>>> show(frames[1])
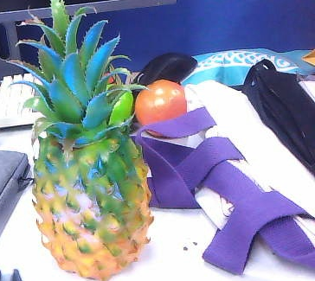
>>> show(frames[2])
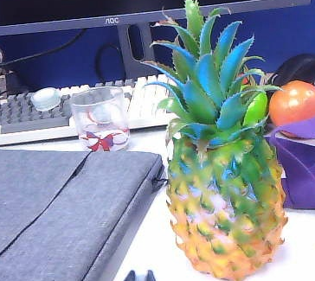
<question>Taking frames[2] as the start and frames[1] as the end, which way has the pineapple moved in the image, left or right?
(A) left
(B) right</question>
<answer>A</answer>
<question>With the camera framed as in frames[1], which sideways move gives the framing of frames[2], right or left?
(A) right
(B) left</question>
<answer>B</answer>
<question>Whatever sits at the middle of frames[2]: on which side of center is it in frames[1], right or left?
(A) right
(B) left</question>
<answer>B</answer>
